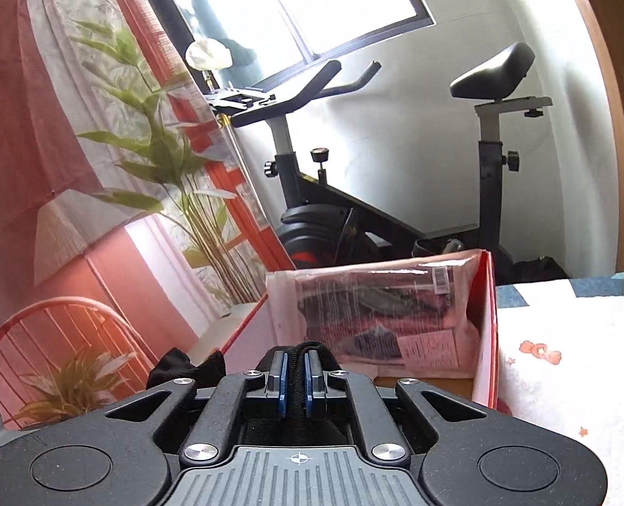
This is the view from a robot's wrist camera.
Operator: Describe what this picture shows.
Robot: A gripper points towards an open box holding a plastic-wrapped package, with fitness equipment by a window and a curtain printed with plants behind it.
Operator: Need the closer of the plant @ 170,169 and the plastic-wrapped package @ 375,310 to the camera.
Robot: plastic-wrapped package
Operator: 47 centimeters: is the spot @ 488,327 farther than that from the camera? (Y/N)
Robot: N
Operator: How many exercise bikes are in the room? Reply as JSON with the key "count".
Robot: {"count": 1}
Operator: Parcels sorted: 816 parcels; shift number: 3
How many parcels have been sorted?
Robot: 816 parcels
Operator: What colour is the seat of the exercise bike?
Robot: The seat is black.
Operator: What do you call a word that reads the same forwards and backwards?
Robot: A palindrome
